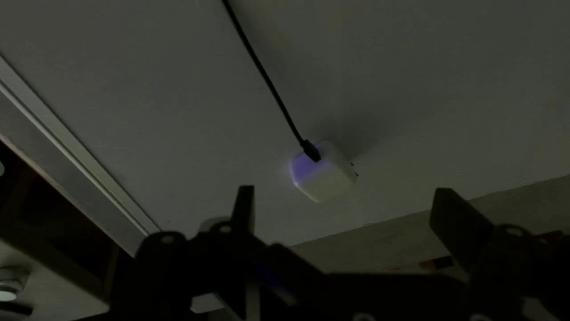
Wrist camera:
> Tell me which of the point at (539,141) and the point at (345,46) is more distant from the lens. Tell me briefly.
The point at (539,141) is the farther one.
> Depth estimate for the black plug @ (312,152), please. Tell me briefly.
Maybe 271 mm.
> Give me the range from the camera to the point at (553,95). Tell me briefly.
Maybe 297 mm.
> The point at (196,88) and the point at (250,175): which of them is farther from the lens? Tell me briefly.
That would be the point at (250,175).
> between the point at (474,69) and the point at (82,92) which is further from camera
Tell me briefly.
It would be the point at (474,69).
